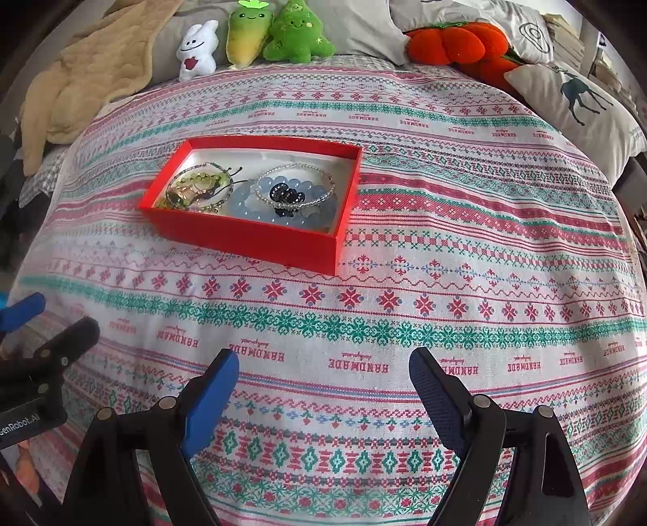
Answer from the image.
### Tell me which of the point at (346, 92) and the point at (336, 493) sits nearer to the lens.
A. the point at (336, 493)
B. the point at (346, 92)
A.

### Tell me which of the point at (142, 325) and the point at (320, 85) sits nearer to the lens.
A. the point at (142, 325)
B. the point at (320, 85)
A.

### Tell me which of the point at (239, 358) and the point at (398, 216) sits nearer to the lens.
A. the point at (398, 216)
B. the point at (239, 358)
B.

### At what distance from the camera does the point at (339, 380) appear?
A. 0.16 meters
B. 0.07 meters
A.

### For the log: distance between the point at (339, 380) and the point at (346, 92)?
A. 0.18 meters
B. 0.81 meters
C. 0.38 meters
C.

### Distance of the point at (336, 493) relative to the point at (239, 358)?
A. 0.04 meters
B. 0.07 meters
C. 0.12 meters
C.

